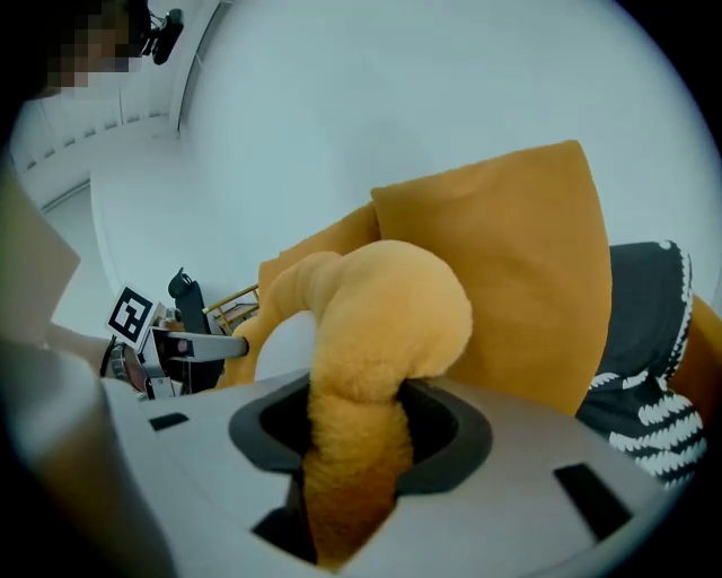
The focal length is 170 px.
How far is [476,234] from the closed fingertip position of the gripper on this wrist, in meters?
0.224

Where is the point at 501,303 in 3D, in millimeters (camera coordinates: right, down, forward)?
(189, 21, 188)

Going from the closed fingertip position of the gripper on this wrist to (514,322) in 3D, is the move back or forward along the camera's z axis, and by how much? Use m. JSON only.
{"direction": "forward", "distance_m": 0.071}

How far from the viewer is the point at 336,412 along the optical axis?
2.99 inches

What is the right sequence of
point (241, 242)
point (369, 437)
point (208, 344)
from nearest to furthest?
point (369, 437), point (208, 344), point (241, 242)

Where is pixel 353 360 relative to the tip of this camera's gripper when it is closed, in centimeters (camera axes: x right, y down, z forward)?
(0.4, -1.7, -2.7)

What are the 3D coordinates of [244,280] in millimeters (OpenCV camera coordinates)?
(-921, -52, 1220)

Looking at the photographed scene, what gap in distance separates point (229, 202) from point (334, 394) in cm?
124.8

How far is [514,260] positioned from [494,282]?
4.0 centimetres

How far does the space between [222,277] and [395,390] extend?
68.55 inches

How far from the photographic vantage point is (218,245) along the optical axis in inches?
50.33

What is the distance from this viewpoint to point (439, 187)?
0.224m

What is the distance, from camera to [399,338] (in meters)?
0.084

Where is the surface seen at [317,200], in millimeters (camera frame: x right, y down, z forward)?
(-132, -276, 502)

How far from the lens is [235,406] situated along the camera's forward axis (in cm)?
5.3

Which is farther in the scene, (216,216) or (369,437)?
(216,216)

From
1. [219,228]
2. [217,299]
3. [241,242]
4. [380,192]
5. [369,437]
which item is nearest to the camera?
[369,437]

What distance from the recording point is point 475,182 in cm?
19.2

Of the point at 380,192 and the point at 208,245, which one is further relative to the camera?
the point at 208,245

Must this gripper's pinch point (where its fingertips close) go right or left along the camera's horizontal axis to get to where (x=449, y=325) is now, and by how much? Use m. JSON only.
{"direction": "right", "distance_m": 0.059}

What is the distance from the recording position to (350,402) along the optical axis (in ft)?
0.255

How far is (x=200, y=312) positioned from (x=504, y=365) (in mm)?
1448

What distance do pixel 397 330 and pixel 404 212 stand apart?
0.765 feet

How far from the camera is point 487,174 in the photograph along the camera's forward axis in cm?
18.4

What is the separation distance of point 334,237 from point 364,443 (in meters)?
0.403

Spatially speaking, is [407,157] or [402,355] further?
[407,157]

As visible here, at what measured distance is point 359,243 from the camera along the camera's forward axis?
0.376m
